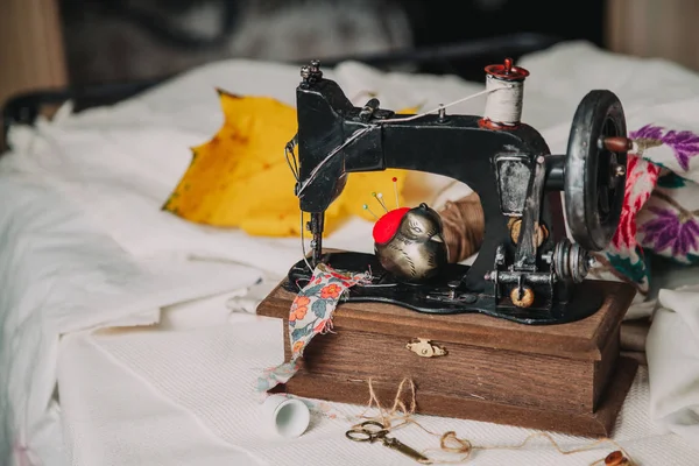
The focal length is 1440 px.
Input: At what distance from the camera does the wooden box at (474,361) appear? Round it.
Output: approximately 0.68 meters
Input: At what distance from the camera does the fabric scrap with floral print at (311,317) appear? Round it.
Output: approximately 0.69 meters
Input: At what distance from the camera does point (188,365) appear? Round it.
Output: approximately 0.75 meters
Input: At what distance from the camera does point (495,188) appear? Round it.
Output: approximately 0.68 meters
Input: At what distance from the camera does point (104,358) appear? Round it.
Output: approximately 0.76 meters
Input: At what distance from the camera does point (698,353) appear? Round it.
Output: approximately 0.69 meters
